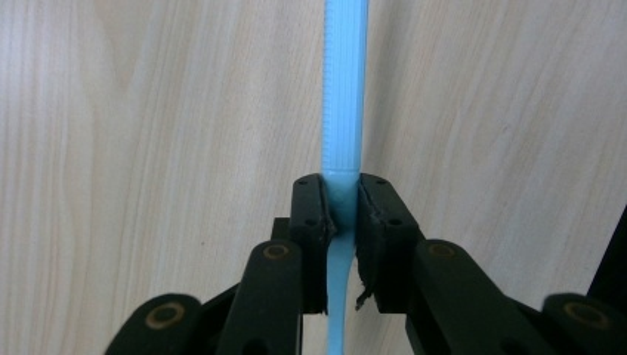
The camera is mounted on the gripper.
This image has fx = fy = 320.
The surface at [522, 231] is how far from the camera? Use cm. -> 15.0
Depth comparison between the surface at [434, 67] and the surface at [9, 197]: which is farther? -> surface at [9, 197]
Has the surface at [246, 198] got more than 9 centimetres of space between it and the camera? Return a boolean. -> true
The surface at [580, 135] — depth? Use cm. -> 14.0
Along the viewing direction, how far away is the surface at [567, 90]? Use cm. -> 13.8
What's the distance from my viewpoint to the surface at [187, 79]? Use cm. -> 15.7
